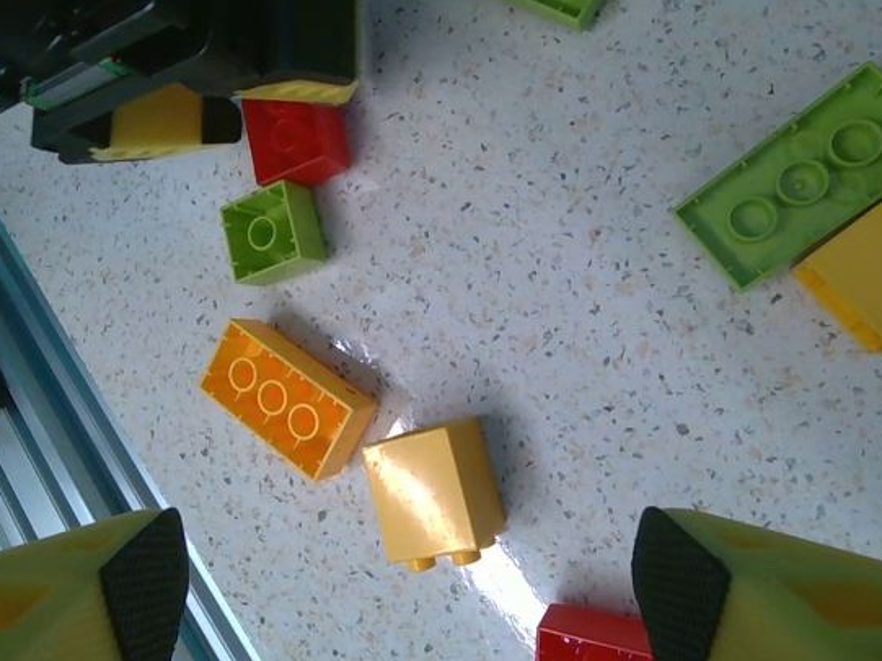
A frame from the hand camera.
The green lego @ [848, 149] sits 17cm from the gripper's fingertips.
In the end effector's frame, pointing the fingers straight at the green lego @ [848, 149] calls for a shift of 12cm to the right and 3cm up.
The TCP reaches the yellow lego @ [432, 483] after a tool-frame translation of 1cm to the right, 7cm down and 9cm forward.
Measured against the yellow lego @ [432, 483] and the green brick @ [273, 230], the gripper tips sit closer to the yellow lego.
